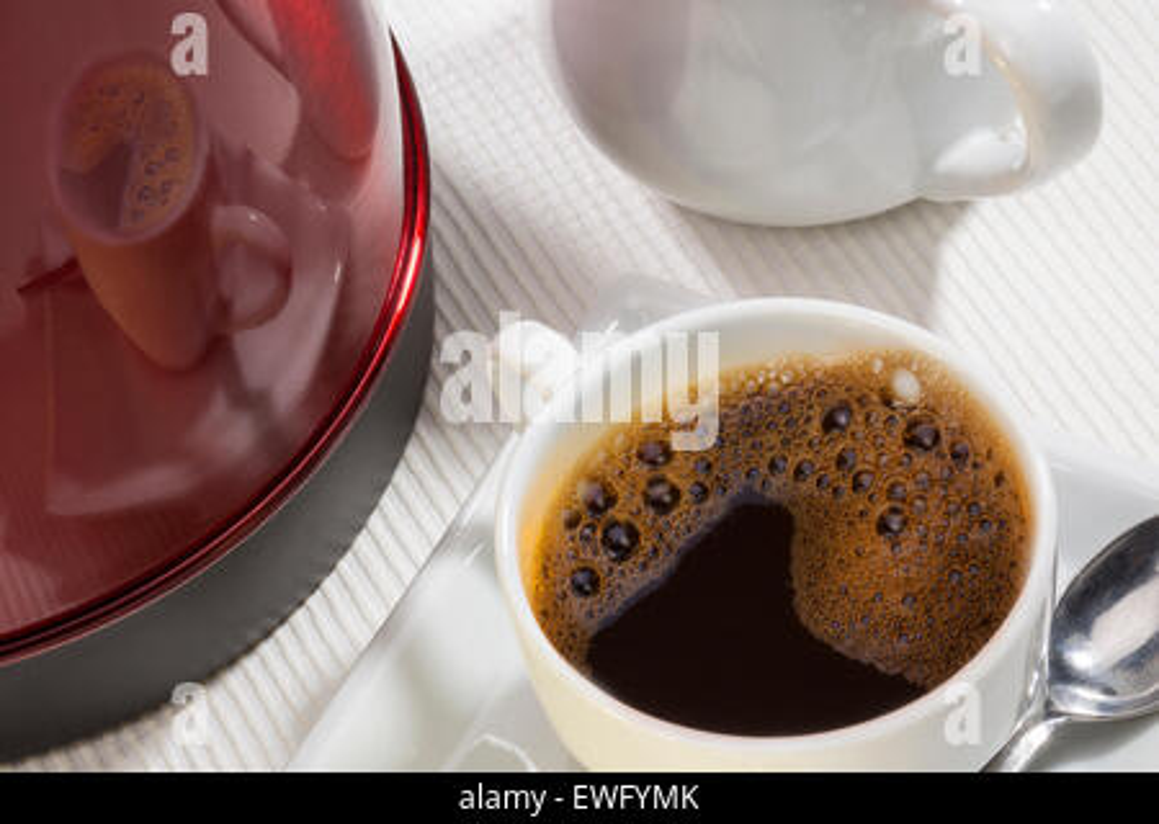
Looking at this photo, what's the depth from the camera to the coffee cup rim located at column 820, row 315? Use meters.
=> Its depth is about 0.39 m.
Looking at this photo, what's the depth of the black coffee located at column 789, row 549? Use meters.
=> Its depth is about 0.39 m.
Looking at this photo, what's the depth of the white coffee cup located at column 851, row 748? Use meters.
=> Its depth is about 0.35 m.
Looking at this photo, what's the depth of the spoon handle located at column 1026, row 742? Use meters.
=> Its depth is about 0.39 m.
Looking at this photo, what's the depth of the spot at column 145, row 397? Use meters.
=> Its depth is about 0.37 m.
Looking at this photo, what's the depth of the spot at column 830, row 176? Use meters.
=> Its depth is about 0.43 m.
